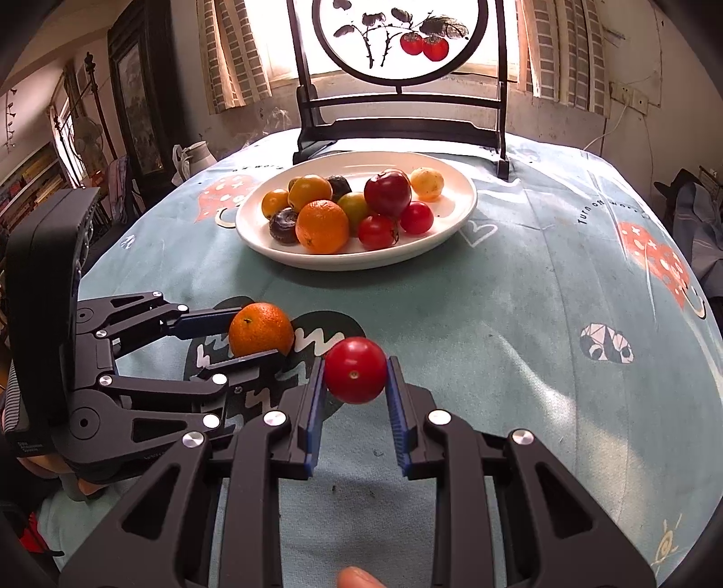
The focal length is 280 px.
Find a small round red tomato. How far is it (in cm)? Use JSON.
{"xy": [355, 366], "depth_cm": 9.8}
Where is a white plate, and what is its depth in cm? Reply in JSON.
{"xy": [357, 166], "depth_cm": 36.0}
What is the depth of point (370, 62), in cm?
34.4
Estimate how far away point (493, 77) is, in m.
0.667
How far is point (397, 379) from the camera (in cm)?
9.6
